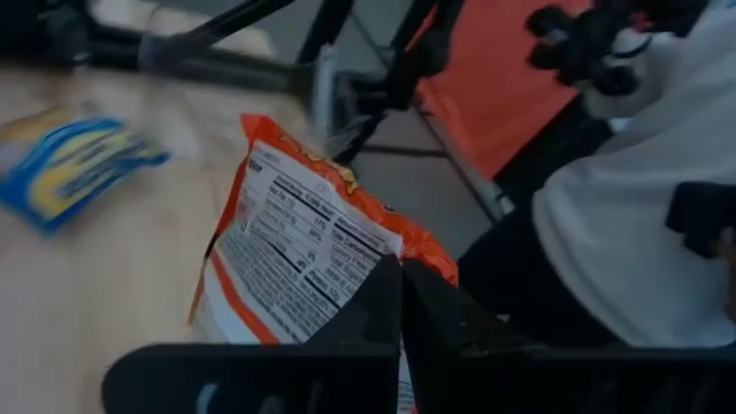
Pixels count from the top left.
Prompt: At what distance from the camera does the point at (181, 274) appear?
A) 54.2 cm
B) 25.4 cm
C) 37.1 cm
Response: C) 37.1 cm

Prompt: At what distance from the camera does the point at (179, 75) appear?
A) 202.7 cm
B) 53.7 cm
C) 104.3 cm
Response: B) 53.7 cm

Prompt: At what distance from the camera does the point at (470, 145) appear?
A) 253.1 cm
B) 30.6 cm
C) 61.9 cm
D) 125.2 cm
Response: A) 253.1 cm

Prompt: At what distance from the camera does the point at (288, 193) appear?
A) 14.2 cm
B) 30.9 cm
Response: A) 14.2 cm

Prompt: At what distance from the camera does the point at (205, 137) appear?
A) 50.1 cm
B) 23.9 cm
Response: A) 50.1 cm

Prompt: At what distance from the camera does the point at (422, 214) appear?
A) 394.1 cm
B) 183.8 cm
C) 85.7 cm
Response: B) 183.8 cm

